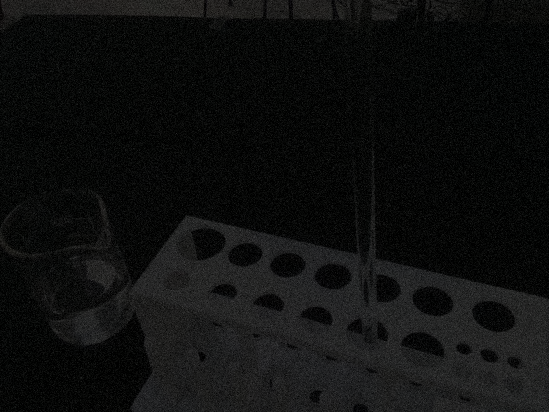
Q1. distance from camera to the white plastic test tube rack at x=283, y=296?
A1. 11.8 inches

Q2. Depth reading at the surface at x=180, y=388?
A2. 13.8 inches

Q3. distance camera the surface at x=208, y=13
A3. 107.7 inches

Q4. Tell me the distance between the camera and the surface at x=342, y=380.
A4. 13.8 inches

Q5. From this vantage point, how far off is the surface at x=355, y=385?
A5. 13.7 inches

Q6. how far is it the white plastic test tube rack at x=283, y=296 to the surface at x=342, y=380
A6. 3.6 inches

